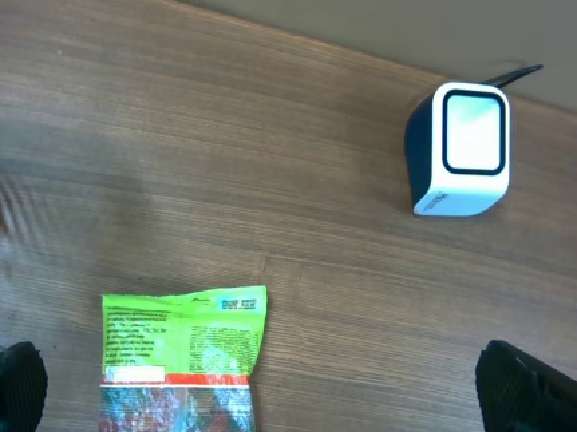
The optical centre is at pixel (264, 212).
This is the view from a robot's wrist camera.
Estimate the position of the white barcode scanner with respect to the gripper's fingertips: three numbers x, y, z in millimetres, camera axes x forward, y right, z up. (333, 195, 115)
